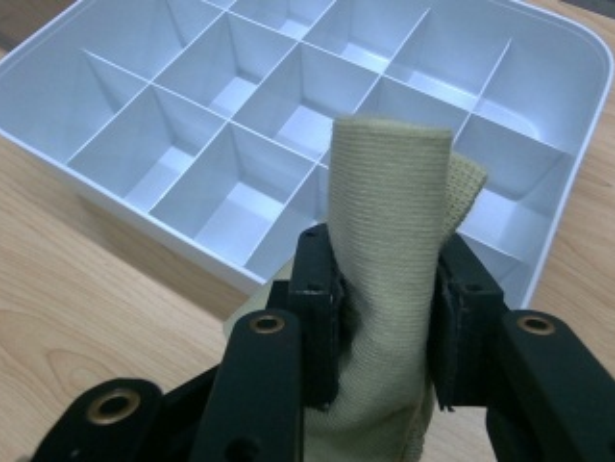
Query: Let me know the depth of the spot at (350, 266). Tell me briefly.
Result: Approximately 3.2 inches.
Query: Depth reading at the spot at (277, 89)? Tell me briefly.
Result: Estimated at 11.2 inches.
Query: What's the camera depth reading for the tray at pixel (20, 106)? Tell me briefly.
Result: 10.3 inches or so.
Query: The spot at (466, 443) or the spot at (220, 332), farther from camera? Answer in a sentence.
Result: The spot at (220, 332) is further away.
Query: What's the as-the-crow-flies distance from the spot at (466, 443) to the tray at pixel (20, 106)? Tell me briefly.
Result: Looks like 12.6 inches.
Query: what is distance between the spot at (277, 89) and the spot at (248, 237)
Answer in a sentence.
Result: They're about 4.0 inches apart.
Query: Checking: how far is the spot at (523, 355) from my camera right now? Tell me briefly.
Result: Approximately 2.4 inches.
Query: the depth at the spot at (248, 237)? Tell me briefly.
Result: 11.0 inches from the camera.
